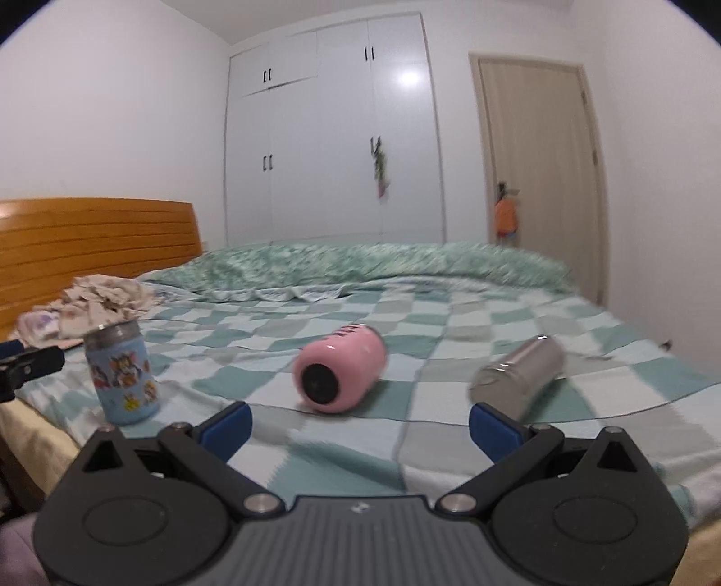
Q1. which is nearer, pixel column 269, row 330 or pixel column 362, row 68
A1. pixel column 269, row 330

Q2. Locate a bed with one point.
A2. column 451, row 316

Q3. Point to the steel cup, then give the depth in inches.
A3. column 517, row 376, 11.4 inches

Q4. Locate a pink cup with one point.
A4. column 339, row 376

